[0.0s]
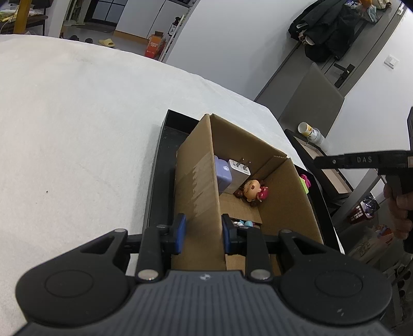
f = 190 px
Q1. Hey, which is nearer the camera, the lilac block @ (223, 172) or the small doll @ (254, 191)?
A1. lilac block

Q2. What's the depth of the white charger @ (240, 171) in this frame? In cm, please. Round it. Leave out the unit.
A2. 27

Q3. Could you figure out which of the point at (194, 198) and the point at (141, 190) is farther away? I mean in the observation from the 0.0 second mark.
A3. point at (141, 190)

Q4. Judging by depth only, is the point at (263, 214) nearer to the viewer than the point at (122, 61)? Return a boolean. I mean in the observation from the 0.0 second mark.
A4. true

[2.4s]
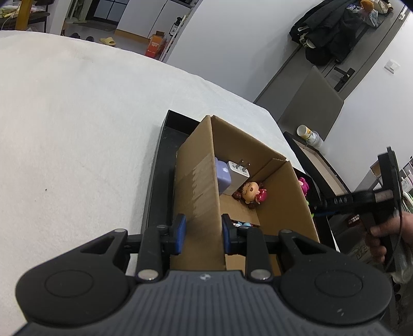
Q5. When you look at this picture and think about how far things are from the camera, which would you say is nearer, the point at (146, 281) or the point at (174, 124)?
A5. point at (146, 281)

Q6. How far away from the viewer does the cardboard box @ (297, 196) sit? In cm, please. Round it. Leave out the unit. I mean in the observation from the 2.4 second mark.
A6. 25

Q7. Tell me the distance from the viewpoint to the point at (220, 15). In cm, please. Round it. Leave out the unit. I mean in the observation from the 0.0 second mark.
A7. 113

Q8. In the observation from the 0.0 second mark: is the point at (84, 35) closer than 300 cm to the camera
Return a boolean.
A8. true

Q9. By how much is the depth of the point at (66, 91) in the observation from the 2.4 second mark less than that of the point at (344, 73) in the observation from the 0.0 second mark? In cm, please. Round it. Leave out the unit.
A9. 62

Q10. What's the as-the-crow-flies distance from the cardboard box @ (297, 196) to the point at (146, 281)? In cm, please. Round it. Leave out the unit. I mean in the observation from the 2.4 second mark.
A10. 25

